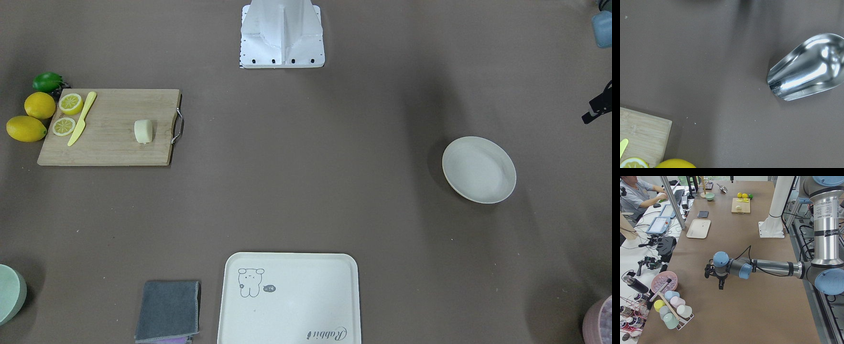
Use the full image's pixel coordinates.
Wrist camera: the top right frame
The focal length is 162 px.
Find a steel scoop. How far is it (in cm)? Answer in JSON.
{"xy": [807, 66], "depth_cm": 29.6}
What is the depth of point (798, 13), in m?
0.32
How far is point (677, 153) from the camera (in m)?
0.32
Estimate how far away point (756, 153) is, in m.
0.32
